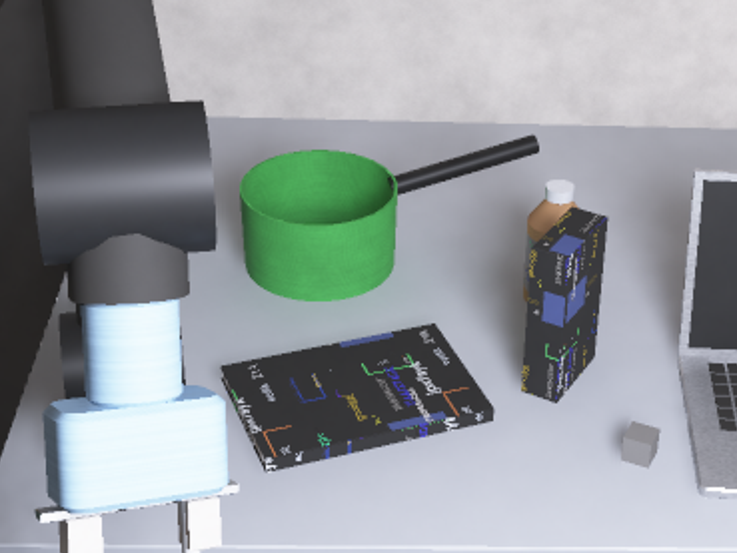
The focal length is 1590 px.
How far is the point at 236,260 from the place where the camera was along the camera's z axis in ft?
5.839

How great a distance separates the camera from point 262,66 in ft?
6.690

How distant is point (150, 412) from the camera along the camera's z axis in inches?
38.02

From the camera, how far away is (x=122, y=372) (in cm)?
95.8

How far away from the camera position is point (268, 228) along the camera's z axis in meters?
1.679

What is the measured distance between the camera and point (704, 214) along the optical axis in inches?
61.16

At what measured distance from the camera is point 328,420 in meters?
1.509
